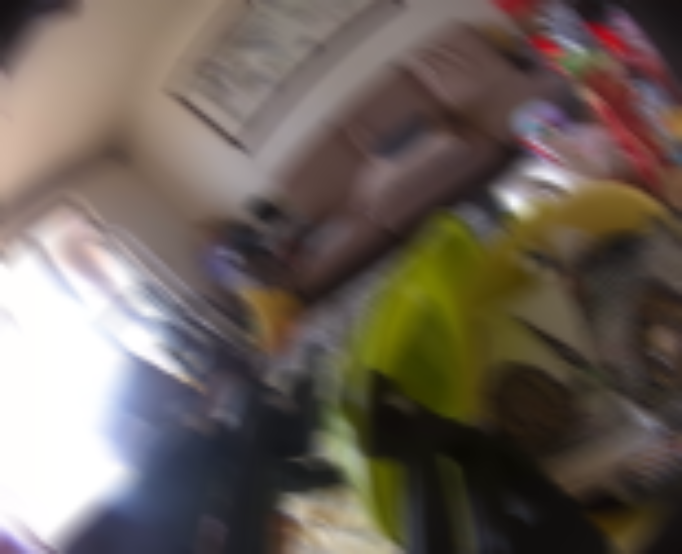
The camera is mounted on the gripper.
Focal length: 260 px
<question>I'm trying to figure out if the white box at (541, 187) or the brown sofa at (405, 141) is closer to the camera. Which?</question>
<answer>white box</answer>
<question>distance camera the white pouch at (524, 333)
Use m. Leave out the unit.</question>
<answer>0.14</answer>
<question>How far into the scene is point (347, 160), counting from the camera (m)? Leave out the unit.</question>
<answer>1.54</answer>
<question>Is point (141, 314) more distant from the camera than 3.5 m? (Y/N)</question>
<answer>N</answer>
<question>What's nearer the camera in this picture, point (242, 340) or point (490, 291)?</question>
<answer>point (490, 291)</answer>
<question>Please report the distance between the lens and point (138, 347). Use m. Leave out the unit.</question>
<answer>1.71</answer>
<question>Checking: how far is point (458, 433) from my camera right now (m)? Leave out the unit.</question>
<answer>0.07</answer>
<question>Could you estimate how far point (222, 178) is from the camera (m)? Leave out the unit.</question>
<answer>1.95</answer>
